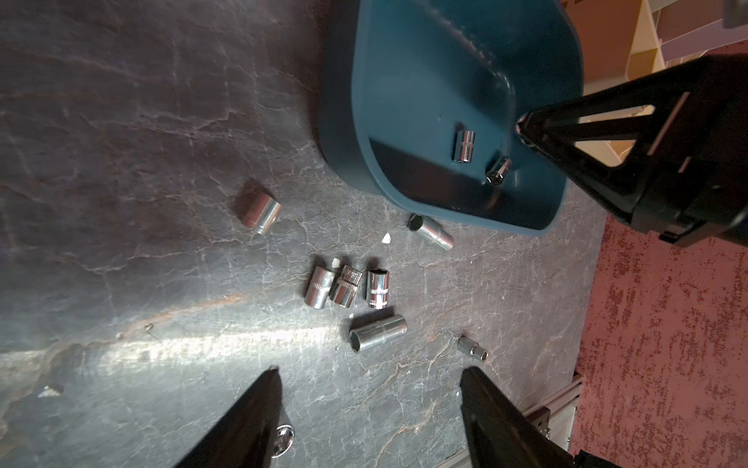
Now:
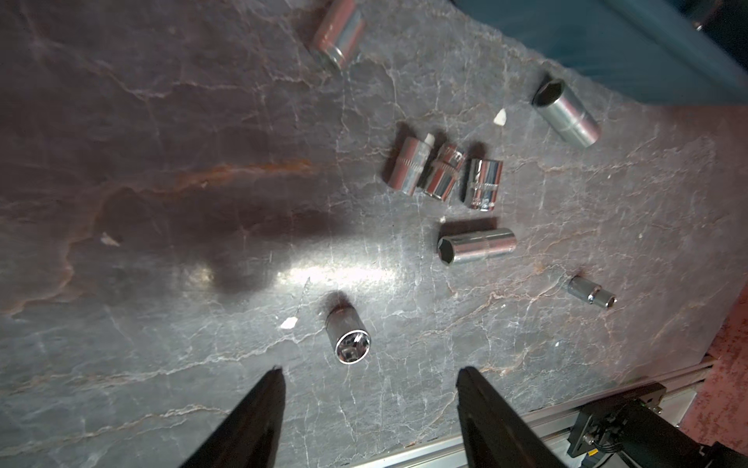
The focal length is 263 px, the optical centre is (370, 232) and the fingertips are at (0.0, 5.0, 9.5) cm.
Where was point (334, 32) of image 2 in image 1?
[259, 215]
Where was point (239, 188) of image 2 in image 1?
[178, 325]
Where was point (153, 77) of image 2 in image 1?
[112, 256]
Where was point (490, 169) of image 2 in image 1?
[380, 280]
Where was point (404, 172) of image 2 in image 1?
[315, 293]
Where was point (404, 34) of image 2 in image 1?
[312, 199]
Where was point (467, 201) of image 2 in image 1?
[368, 300]
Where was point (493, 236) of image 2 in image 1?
[389, 323]
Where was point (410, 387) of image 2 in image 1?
[335, 463]
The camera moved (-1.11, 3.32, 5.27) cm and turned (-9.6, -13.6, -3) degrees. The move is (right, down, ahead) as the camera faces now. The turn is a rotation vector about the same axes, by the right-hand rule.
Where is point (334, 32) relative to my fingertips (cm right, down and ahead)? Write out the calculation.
In image 1: (259, 215)
Lens distortion: small, but non-square pixels can throw off triangulation
Depth ≈ 9.7 cm
Right of the camera ≈ -1.3 cm
Down from the camera ≈ -6.9 cm
Offset = (right, down, depth) - fingertips = (-1.3, -6.9, 9.7) - (0.0, 5.0, 9.5) = (-1.3, -11.9, 0.2) cm
Between the fingers? no
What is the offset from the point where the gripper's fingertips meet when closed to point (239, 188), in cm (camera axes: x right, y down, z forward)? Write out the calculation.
In image 1: (178, 325)
Lens distortion: small, but non-square pixels can throw off triangulation
Depth ≈ 11.1 cm
Right of the camera ≈ -5.6 cm
Down from the camera ≈ -1.7 cm
Offset = (right, down, depth) - fingertips = (-5.6, -1.7, 11.1) - (0.0, 5.0, 9.5) = (-5.6, -6.7, 1.6) cm
Between the fingers? no
